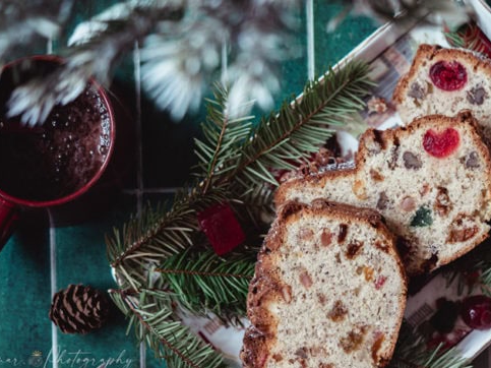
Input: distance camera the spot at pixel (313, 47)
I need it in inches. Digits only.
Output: 23.7
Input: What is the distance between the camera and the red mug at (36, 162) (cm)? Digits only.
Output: 55.4
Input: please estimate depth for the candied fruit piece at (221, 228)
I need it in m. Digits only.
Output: 0.562
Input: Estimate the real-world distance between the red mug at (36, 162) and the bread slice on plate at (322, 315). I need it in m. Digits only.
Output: 0.156
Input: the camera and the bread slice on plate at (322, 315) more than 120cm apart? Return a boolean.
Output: false
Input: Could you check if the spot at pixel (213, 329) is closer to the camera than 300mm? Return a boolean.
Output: false
